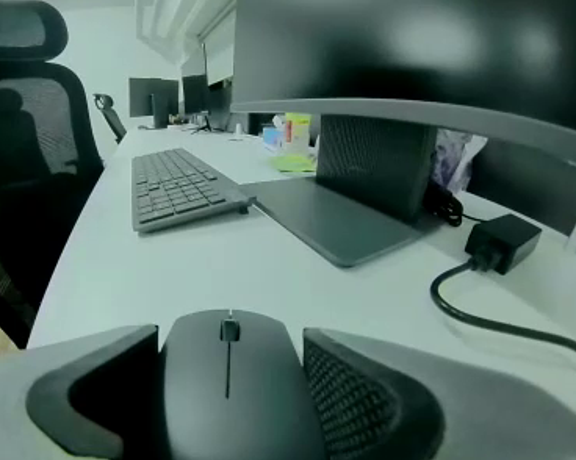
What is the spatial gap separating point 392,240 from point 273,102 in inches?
9.47

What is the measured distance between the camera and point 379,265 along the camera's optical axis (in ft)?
0.681

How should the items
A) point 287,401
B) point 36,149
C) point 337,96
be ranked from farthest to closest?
point 36,149, point 337,96, point 287,401

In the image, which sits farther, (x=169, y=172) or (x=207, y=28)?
(x=207, y=28)

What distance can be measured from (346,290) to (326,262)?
1.40 inches

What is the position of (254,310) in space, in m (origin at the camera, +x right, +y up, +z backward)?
(-0.020, -0.052, -0.148)

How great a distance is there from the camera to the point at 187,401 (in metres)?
0.063

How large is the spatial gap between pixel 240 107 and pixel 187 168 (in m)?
0.156

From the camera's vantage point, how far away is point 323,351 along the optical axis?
8.1 cm

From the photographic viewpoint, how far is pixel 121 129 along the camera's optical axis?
174.7 centimetres

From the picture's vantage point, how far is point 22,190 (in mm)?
261

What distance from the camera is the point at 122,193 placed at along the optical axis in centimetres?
30.6

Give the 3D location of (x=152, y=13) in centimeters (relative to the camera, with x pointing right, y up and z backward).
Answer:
(-142.2, 253.9, -178.6)

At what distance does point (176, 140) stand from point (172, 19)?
2509 mm

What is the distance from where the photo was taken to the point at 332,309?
15.8 centimetres

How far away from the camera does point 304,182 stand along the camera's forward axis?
38.0 cm

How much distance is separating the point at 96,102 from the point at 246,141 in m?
1.976

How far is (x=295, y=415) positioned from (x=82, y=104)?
2.302 ft

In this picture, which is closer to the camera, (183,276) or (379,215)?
(183,276)

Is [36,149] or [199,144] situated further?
[199,144]

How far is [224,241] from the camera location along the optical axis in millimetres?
216

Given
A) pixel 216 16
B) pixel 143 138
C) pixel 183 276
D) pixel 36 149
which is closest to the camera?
pixel 183 276

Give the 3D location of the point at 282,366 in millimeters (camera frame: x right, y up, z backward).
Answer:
(0, -55, -89)
